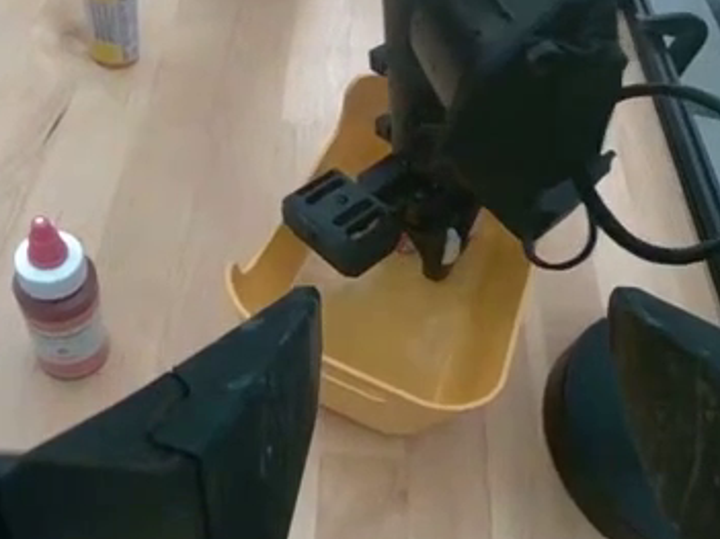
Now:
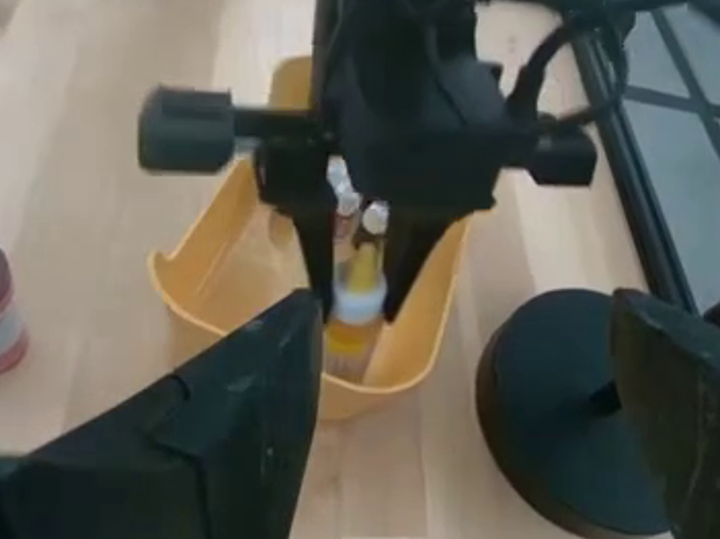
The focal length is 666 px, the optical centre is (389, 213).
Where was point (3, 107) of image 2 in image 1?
[88, 123]
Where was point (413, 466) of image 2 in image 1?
[479, 485]
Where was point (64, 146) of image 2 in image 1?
[144, 160]
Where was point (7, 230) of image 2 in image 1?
[92, 241]
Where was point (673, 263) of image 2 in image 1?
out of view
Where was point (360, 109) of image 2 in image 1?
moved
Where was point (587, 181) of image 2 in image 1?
moved
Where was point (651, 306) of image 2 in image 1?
on the gripper
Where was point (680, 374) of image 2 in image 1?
on the gripper
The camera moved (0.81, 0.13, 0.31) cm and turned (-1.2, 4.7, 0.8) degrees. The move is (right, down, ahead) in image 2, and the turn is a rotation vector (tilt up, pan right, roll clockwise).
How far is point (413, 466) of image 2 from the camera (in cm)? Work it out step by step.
Same point in image 1: (479, 485)
Lens distortion: small
Without the rotation = (479, 485) rotated by (1.2, -4.7, -0.8) degrees = (427, 466)
Parallax in x = 427 - 413 = 14 px
Pixels from centre = 427 - 389 = 38 px
Depth = (focal length · move right - pixels from centre · move ahead) / parallax = (666 · 0.81 - 38 · 0.31) / 14 = (539.46 - 11.78) / 14 = 527.68 / 14 = 37.7 cm
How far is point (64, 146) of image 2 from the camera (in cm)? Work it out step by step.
Same point in image 1: (144, 160)
Lens distortion: small
Without the rotation = (144, 160) rotated by (1.2, -4.7, -0.8) degrees = (79, 148)
Parallax in x = 79 - 64 = 15 px
Pixels from centre = 79 - 389 = -310 px
Depth = (focal length · move right - pixels from centre · move ahead) / parallax = (666 · 0.81 - (-310) · 0.31) / 15 = (539.46 - (-96.1)) / 15 = 635.56 / 15 = 42.4 cm
